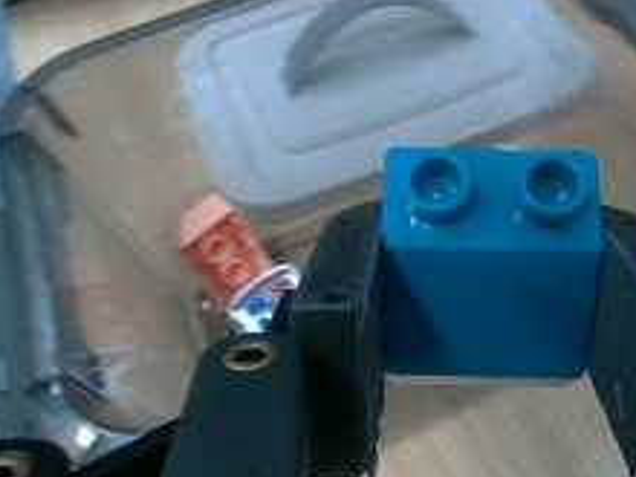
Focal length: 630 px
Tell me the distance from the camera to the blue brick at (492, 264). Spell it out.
ten centimetres

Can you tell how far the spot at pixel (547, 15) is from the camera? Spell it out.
thirty-nine centimetres

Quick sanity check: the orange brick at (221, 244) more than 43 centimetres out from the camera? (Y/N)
N

